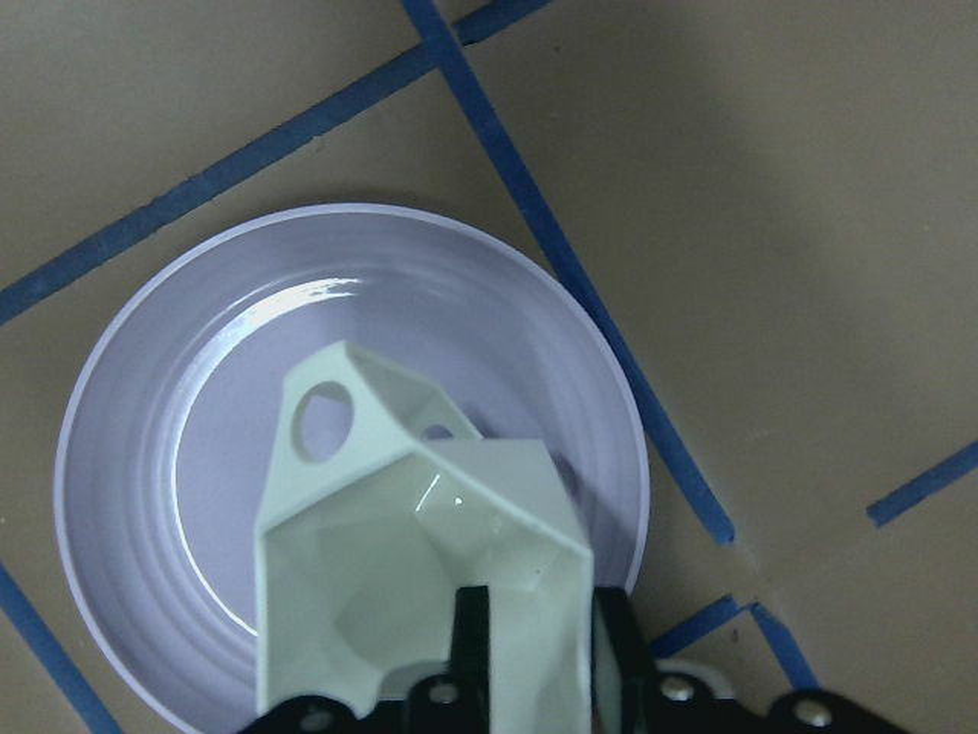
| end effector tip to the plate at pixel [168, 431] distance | 0.160 m |
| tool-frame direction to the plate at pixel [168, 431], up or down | up |
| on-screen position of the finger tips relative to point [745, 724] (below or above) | above |
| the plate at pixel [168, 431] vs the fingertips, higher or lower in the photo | higher |
